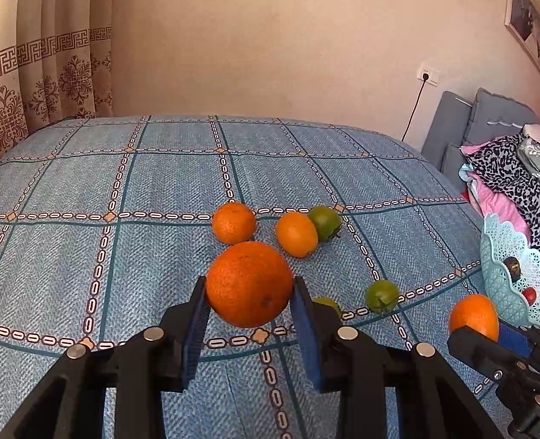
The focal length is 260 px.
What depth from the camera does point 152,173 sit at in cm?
27.9

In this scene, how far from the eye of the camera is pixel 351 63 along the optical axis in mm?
1013

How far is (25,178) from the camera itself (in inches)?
8.77

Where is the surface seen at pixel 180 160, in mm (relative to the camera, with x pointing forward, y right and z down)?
(312, -111, -74)

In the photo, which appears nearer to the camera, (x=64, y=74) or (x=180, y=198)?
(x=180, y=198)

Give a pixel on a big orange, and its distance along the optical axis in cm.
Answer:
(249, 283), 10.0 cm

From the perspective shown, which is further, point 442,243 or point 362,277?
point 442,243

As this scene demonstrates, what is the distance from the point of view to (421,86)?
113.9cm

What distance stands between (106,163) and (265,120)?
30.9 cm

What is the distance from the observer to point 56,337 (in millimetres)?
126

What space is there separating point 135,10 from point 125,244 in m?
1.00

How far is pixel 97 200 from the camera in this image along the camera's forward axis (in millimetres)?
231

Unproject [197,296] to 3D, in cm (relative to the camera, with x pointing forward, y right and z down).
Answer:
(10.0, -2.9, 3.1)

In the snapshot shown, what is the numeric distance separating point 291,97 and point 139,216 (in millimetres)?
1026

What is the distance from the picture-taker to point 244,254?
4.18 inches

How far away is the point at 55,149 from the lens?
0.931 feet

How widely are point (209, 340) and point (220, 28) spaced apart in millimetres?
1050

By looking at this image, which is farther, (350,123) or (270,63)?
(350,123)

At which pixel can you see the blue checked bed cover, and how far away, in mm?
(58, 246), 178 mm
